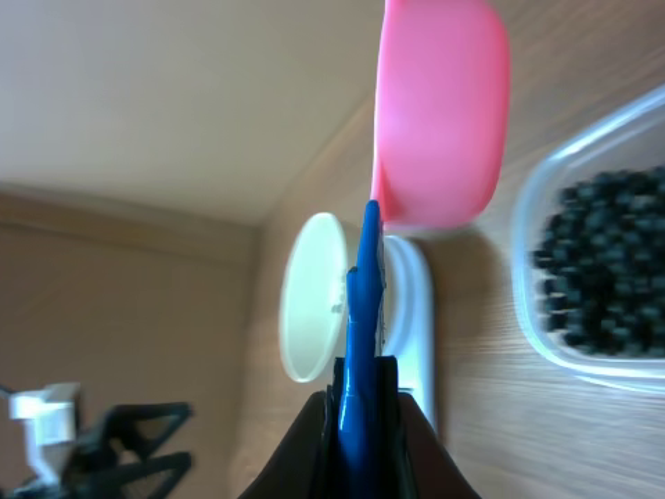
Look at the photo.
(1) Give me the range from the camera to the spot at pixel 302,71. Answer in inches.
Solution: 24.8 in
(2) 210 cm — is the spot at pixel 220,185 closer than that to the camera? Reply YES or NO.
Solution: YES
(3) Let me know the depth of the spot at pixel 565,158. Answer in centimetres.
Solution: 21.7 cm
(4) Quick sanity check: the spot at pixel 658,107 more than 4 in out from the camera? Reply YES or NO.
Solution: YES
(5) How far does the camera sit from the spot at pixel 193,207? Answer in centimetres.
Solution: 113.7 cm
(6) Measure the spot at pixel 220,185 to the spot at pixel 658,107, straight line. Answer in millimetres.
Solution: 912 mm
